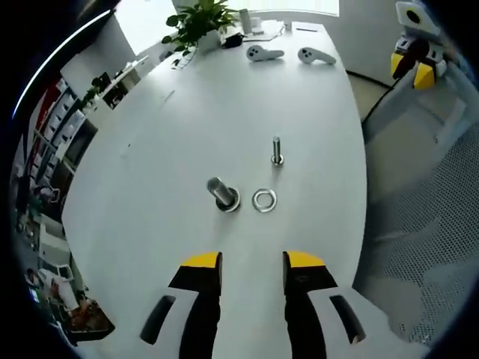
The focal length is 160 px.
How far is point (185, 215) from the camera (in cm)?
24.2
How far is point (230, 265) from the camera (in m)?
0.198
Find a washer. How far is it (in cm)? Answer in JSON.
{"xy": [263, 191], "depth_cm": 23.5}
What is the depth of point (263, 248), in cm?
20.1
